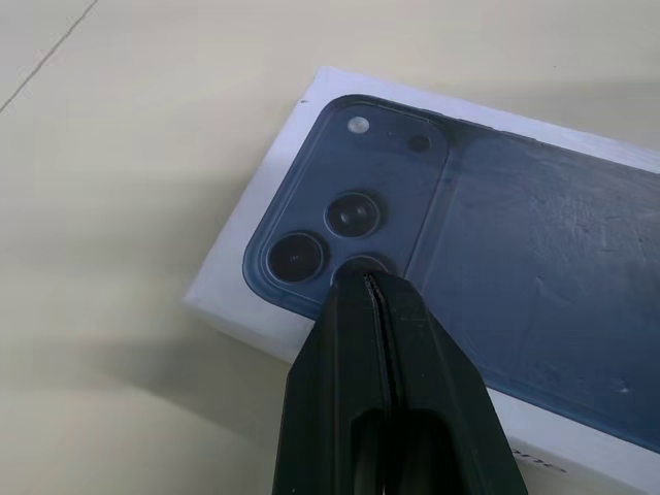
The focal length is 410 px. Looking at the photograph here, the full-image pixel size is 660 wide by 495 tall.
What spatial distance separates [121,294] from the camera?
11.7cm

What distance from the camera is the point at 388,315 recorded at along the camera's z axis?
7.6 centimetres

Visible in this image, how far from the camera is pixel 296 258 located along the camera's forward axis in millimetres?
105

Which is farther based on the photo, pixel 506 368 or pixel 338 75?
pixel 338 75

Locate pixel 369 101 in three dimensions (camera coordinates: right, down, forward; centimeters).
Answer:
(1.2, -4.7, 12.9)

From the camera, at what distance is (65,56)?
0.530 ft

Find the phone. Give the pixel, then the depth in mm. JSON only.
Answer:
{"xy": [485, 278], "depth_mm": 102}

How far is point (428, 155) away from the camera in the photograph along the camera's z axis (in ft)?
0.38

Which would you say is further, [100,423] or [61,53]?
[61,53]

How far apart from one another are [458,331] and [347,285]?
2.9cm

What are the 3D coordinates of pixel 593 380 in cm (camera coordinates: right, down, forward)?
(5.9, 2.9, 9.0)

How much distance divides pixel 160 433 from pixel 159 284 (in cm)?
4.0

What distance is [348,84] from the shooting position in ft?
0.44

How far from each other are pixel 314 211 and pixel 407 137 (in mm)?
37

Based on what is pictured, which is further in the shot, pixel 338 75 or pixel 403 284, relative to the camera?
pixel 338 75

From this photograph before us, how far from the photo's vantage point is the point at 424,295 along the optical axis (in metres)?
0.10

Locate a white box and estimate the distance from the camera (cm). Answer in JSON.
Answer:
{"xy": [241, 309], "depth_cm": 10.0}

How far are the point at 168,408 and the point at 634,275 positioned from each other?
0.12 m

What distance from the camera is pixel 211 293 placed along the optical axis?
10.2 cm
